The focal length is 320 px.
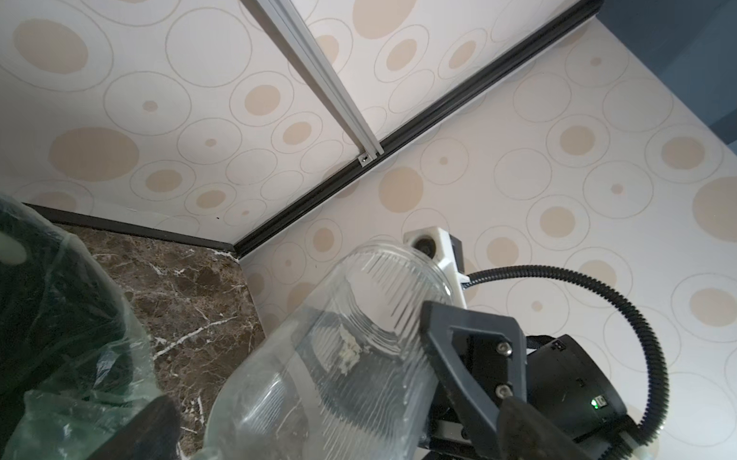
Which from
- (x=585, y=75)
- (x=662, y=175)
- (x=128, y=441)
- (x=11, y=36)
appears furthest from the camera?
(x=585, y=75)

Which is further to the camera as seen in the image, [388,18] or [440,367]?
[388,18]

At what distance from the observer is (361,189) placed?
0.794 metres

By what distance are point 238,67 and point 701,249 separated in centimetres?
79.9

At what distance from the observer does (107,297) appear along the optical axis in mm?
185

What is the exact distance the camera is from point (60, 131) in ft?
1.203

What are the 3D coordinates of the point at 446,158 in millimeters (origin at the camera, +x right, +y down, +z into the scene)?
(172, -153, 749)

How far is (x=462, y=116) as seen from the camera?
2.473ft

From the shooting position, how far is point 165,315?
50.7cm

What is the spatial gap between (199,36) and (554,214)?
67.1 centimetres

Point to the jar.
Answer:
(329, 391)

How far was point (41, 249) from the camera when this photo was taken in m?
0.173

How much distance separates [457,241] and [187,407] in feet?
1.555

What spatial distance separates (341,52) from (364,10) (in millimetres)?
65

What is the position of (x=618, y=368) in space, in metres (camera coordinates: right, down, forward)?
(0.427, 0.225, 0.598)

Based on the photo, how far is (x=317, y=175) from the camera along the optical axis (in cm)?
76.0

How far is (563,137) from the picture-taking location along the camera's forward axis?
0.691 m
